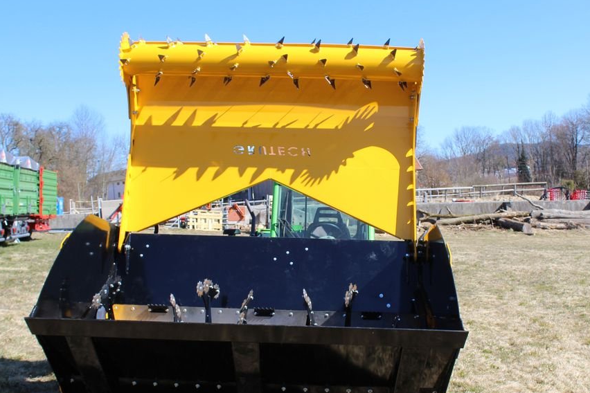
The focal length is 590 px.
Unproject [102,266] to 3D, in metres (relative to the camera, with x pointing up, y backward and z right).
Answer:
(-0.44, -3.75, -1.22)

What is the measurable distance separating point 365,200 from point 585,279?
7.51 m

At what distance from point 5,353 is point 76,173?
5383cm

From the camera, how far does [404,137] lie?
13.4 feet

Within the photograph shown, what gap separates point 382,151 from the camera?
4087 mm

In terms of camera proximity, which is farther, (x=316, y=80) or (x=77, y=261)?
(x=316, y=80)

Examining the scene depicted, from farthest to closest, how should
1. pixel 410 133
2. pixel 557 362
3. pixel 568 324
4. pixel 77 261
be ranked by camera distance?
pixel 568 324
pixel 557 362
pixel 410 133
pixel 77 261

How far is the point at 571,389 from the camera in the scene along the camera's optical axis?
440 centimetres

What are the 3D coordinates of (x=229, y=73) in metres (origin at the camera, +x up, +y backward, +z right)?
(0.80, -3.93, -0.43)

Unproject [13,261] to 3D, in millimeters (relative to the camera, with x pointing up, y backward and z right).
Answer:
(-1442, -13034, -6185)

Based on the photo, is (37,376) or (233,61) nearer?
(233,61)

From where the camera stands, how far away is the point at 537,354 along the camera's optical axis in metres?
5.42

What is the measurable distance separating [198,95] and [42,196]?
16167 mm

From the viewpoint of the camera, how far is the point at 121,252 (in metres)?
3.95

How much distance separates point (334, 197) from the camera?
4044 mm

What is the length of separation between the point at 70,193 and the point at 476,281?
5089 cm

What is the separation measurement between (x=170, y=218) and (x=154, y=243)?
0.21 meters

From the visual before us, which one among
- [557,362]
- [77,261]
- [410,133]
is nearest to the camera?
[77,261]

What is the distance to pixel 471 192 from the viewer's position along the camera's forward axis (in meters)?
39.3

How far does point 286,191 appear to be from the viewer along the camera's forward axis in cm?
558

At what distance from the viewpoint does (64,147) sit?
5567 centimetres

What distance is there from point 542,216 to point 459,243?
630 centimetres
